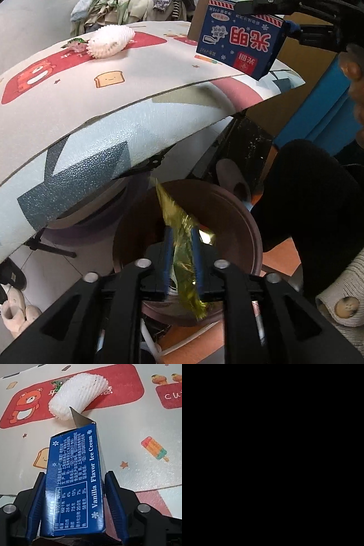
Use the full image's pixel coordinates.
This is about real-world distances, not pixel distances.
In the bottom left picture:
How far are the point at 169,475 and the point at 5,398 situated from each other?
530 millimetres

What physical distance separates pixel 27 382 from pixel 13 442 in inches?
10.89

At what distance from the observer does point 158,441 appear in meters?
0.254

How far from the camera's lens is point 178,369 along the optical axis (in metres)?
0.337

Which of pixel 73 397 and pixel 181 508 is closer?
pixel 181 508

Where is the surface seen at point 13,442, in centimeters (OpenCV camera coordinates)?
(-17.2, -2.4, 35.1)

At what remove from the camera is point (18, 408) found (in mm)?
432

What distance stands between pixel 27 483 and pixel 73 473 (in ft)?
0.657

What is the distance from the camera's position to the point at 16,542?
64 millimetres

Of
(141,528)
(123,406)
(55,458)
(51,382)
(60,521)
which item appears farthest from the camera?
(51,382)

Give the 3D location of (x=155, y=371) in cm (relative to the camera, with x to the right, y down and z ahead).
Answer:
(16.2, -19.8, 35.7)

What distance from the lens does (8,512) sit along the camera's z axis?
0.073 meters

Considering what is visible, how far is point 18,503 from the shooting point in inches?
3.32

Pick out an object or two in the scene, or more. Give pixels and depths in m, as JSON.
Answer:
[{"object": "blue carton", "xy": [76, 479], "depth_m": 0.104}]

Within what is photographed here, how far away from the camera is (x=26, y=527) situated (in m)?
0.068

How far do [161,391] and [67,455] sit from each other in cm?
28.5

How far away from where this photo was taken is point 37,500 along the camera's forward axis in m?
0.089

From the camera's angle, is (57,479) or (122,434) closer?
(57,479)
